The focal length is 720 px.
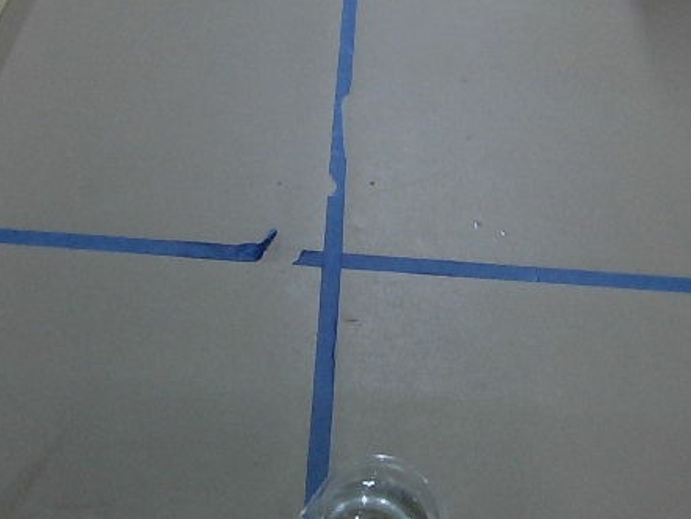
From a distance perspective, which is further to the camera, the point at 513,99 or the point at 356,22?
the point at 356,22

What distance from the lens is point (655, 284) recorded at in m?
0.406

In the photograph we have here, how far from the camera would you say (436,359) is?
1.204 feet

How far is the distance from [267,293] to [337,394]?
0.068 metres

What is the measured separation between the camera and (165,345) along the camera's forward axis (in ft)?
1.180

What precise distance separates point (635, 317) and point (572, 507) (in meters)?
0.116

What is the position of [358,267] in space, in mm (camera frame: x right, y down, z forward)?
(7, 4, 397)

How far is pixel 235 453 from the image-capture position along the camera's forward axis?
1.082ft

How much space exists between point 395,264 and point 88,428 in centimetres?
17.9

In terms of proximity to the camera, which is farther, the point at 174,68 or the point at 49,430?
the point at 174,68

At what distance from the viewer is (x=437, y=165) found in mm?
446

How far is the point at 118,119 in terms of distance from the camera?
17.61 inches

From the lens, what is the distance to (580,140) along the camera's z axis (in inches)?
18.41

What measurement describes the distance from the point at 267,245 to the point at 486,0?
0.899ft

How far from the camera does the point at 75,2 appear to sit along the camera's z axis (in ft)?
1.671

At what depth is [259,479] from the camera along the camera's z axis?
12.75 inches

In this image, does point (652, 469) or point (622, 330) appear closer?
point (652, 469)

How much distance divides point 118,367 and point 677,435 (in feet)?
0.905

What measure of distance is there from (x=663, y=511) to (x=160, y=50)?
40.2 cm

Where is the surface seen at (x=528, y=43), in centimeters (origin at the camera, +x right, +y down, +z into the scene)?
(12.8, -15.1, 52.0)

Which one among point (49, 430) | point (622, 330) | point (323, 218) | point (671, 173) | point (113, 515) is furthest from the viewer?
point (671, 173)

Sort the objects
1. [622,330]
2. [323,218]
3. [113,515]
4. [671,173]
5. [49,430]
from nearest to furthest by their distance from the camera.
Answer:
1. [113,515]
2. [49,430]
3. [622,330]
4. [323,218]
5. [671,173]

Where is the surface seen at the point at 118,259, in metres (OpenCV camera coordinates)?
(-0.122, 0.000, 0.388)
